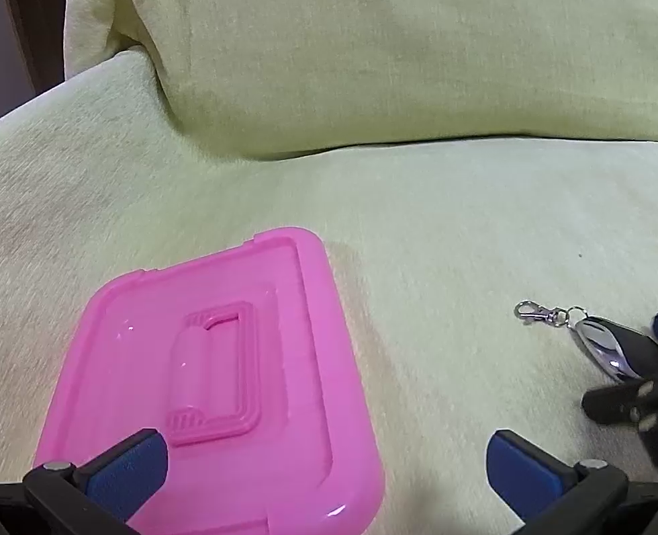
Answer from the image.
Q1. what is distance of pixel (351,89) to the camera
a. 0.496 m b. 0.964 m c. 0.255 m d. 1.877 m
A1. a

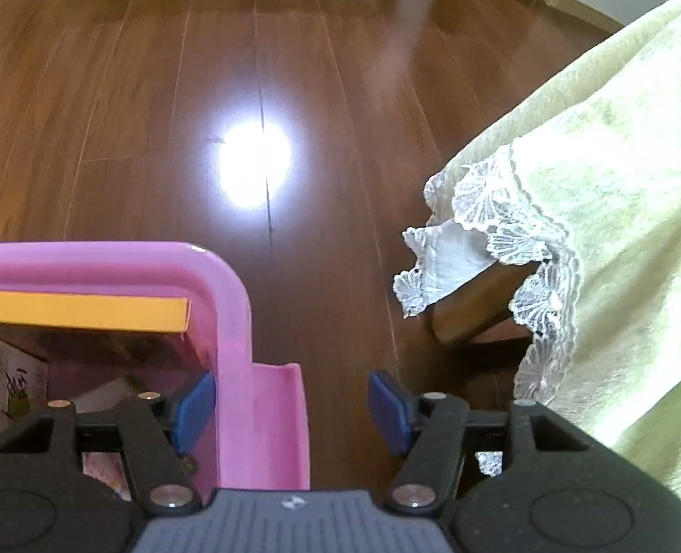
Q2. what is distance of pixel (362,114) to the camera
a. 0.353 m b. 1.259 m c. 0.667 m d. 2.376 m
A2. c

